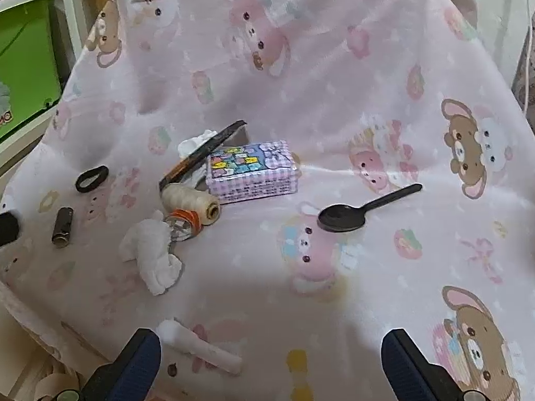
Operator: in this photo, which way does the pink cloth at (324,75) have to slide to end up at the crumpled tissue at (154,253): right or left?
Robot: left
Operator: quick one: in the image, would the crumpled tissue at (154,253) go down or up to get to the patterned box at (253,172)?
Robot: up
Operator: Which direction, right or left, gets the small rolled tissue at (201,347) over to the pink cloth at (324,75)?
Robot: right
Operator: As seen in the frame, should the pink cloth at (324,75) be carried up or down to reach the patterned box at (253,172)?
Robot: down
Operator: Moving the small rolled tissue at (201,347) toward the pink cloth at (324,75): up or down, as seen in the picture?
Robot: up
